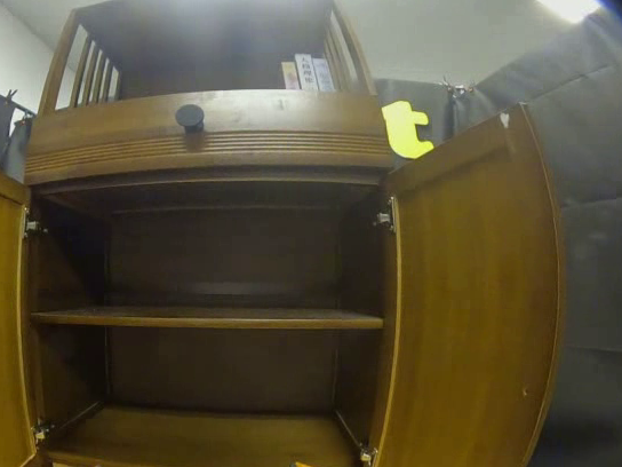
* **the shoe cabinet at <207, 266> distance from viewpoint (millimeters):** 795
* **greater camera distance (the spot at pixel <44, 95>, the spot at pixel <13, 103>):** spot at pixel <13, 103>
* **viewer distance to the spot at pixel <414, 198> (millimeters):** 463
* **the spot at pixel <85, 203> range from camera (millimeters):** 551
* **the spot at pixel <284, 93> depth (millimeters):** 540
